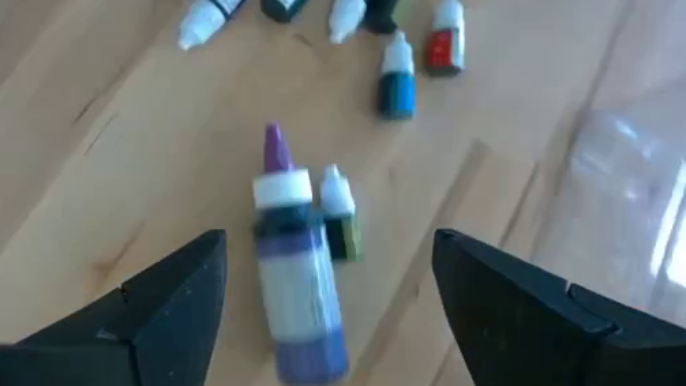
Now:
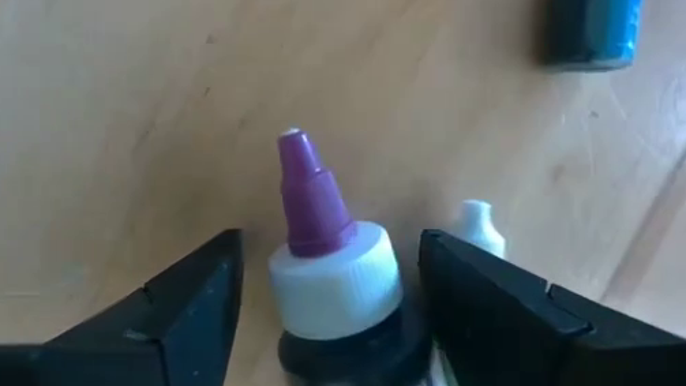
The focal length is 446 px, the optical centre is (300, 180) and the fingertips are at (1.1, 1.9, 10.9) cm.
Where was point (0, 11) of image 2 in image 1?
[133, 77]
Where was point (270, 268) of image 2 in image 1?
[253, 183]
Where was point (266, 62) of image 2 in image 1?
[247, 104]
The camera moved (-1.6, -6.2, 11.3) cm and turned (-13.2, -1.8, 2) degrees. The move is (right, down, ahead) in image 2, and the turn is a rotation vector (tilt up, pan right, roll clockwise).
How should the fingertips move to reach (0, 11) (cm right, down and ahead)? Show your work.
Match in image 1: (133, 77)
Lens distortion: small
Without the rotation = (133, 77) rotated by (13.2, 1.8, -2) degrees = (130, -31)
Parallax in x = 130 - 0 = 130 px
Pixels from centre = 130 - 300 = -170 px
Depth = (focal length · move right - pixels from centre · move ahead) / parallax = (446 · (-1.6) - (-170) · 11.3) / 130 = (-713.6 - (-1921)) / 130 = 1207.4 / 130 = 9.3 cm
Right of the camera = (x - centre x) · depth / focal length = (0 - 300) · 9.3 / 446 = -6.3 cm
Down from the camera = (y - centre y) · depth / focal length = (11 - 180) · 9.3 / 446 = -3.5 cm
From the fingertips = (right, down, depth) - fingertips = (-6.3, -3.5, 9.3) - (1.1, 1.9, 10.9) = (-7.4, -5.4, -1.6) cm
Is that point where the fingertips would close? no
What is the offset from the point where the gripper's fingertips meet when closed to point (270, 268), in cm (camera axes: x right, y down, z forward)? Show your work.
Match in image 1: (253, 183)
Lens distortion: small
Without the rotation = (253, 183) rotated by (13.2, 1.8, -2) degrees = (264, 80)
Parallax in y = 80 - 268 = -188 px
Pixels from centre = 80 - 180 = -100 px
Depth = (focal length · move down - pixels from centre · move ahead) / parallax = (446 · (-6.2) - (-100) · 11.3) / (-188) = (-2765.2 - (-1130)) / (-188) = -1635.2 / (-188) = 8.7 cm
Right of the camera = (x - centre x) · depth / focal length = (270 - 300) · 8.7 / 446 = -0.6 cm
Down from the camera = (y - centre y) · depth / focal length = (268 - 180) · 8.7 / 446 = 1.7 cm
From the fingertips = (right, down, depth) - fingertips = (-0.6, 1.7, 8.7) - (1.1, 1.9, 10.9) = (-1.7, -0.2, -2.2) cm
Is that point where the fingertips would close? yes
